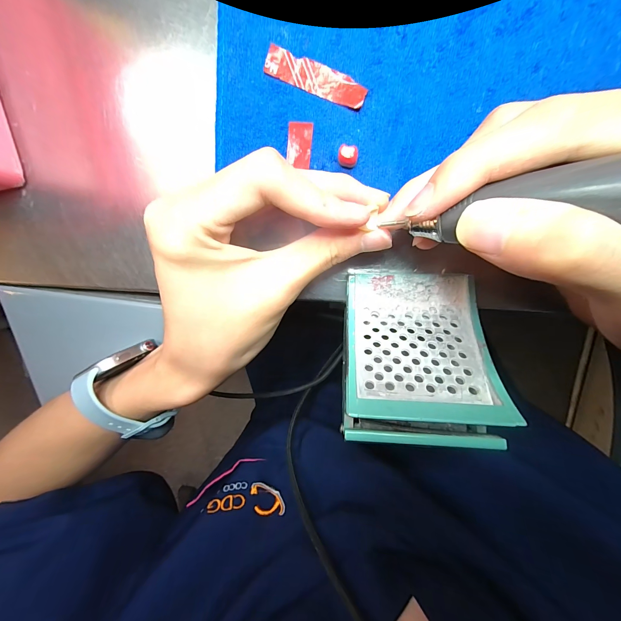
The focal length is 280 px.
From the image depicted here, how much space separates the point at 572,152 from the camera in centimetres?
8.1

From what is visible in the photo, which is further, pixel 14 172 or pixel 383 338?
pixel 14 172

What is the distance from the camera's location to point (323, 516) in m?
0.199

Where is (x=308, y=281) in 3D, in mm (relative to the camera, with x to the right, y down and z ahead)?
(-1, -14, 137)

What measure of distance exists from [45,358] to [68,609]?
20.2cm

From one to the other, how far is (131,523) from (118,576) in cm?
3.2

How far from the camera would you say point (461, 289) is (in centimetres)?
16.9

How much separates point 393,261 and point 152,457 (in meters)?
1.436

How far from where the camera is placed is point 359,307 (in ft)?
0.572

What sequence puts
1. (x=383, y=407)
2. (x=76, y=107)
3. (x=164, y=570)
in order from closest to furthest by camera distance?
(x=383, y=407) < (x=164, y=570) < (x=76, y=107)

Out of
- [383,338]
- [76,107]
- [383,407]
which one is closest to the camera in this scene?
[383,407]

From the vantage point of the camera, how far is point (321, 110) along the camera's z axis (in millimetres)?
161

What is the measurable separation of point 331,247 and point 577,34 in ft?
0.538

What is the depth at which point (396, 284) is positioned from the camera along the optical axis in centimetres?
17.2

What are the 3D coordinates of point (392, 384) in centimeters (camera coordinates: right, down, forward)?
(4.1, 3.7, 14.3)

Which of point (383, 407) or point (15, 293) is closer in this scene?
point (383, 407)

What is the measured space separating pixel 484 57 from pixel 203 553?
1.117ft

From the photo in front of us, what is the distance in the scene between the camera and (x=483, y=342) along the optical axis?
0.150 metres

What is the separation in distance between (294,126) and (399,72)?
0.204 ft

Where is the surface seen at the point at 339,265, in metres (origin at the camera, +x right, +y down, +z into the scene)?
(0.019, -0.029, 0.183)

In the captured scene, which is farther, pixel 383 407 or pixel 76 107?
pixel 76 107

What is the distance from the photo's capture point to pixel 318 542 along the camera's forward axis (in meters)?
0.183

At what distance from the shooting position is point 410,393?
13.9cm
